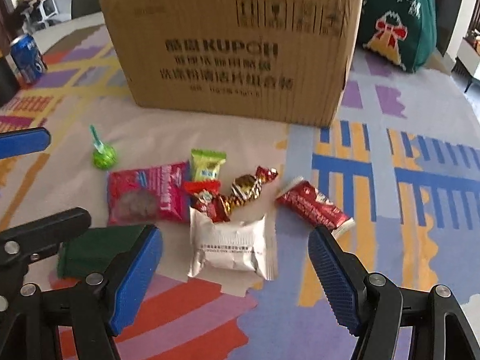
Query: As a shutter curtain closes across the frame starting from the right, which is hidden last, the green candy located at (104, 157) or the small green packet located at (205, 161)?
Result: The green candy
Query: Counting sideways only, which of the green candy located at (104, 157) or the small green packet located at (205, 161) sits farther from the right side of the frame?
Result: The green candy
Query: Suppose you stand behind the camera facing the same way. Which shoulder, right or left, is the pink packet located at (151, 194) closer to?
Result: Left
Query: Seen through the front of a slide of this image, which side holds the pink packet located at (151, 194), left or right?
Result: Left
